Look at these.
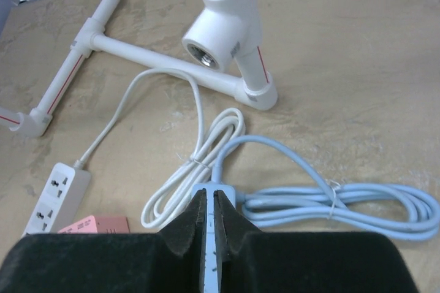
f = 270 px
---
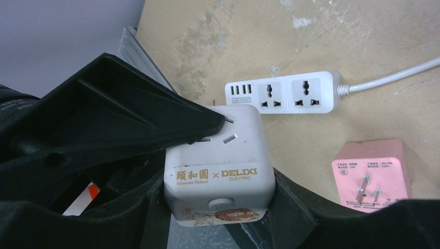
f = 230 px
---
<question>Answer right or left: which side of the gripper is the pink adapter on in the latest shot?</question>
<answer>right</answer>
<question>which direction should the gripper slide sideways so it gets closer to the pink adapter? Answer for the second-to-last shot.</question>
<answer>left</answer>
